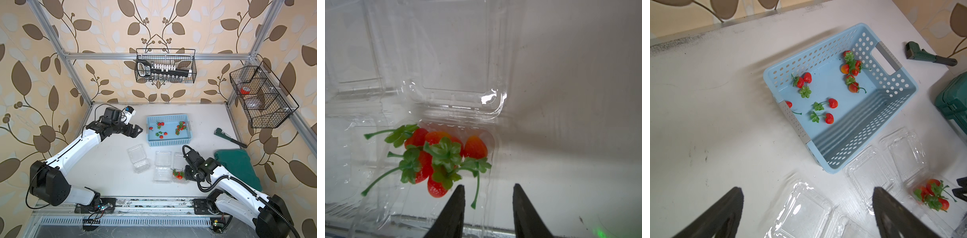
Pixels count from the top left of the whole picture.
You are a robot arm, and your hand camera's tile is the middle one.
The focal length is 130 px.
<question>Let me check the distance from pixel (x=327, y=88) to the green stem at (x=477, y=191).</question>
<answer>It comes to 21 centimetres.</answer>
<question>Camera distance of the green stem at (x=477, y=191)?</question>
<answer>About 15 centimetres from the camera.</answer>
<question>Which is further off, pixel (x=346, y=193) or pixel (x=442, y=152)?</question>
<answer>Pixel (x=346, y=193), it's more distant.</answer>
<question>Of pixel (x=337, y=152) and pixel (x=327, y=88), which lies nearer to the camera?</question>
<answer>pixel (x=327, y=88)</answer>
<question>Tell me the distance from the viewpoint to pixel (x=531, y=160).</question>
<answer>Somewhere near 13 centimetres.</answer>
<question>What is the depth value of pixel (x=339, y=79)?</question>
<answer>Estimated at 15 centimetres.</answer>
